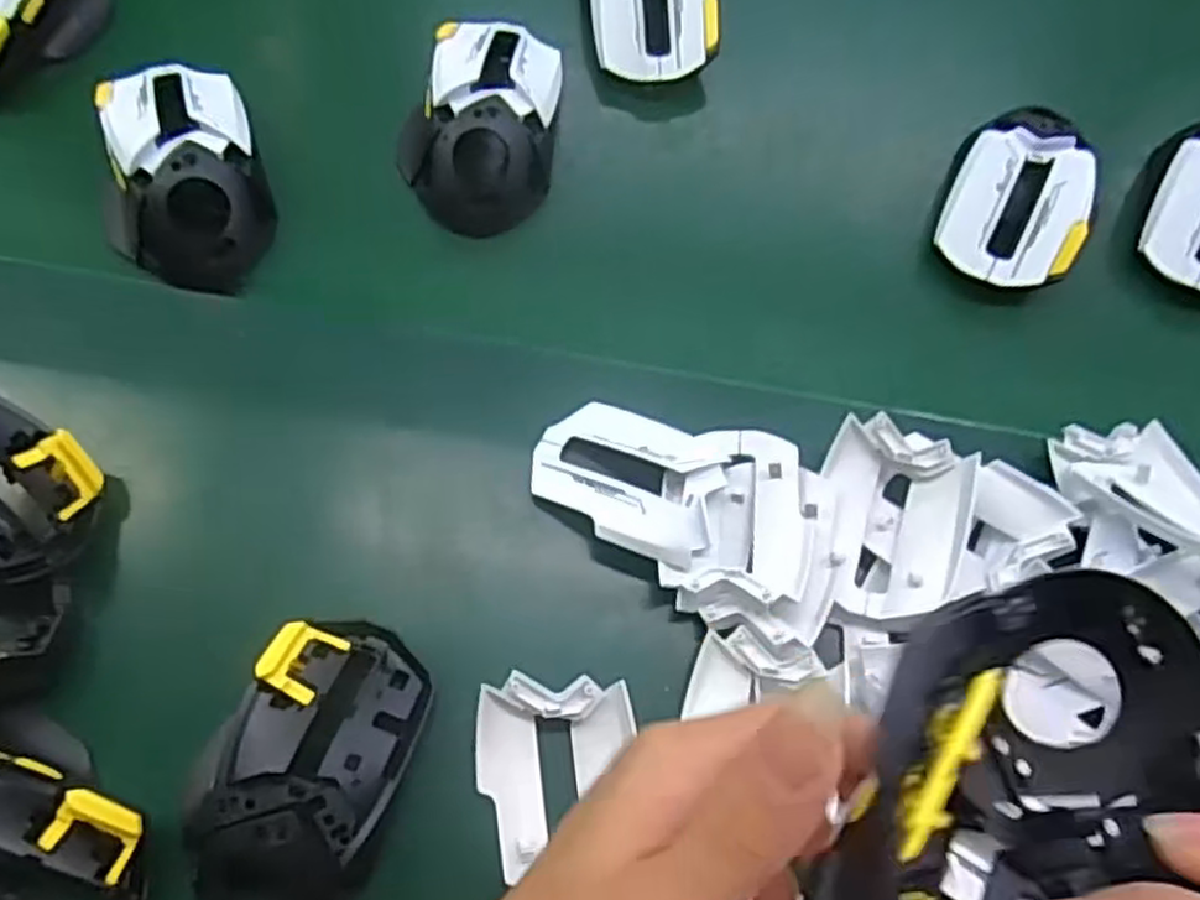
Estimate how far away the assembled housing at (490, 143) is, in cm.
44.7
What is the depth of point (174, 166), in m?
0.405
